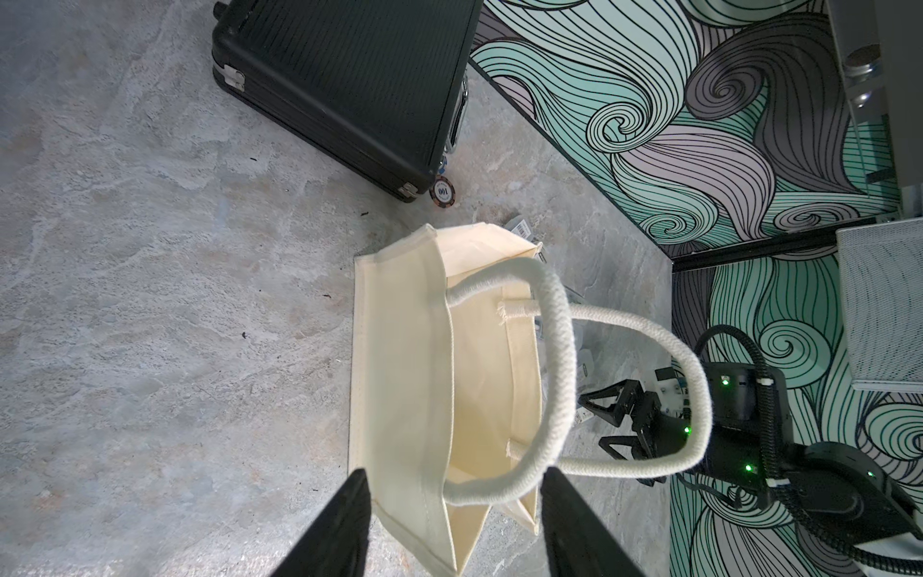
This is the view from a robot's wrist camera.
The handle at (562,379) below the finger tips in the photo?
no
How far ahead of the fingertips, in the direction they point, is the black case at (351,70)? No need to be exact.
0.31 m
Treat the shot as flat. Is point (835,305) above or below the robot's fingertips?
above
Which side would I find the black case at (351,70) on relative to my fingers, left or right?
left
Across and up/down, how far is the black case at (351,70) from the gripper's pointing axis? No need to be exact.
0.10 m to the left and 0.13 m up
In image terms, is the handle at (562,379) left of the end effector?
no
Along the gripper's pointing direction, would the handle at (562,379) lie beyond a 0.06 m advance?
no
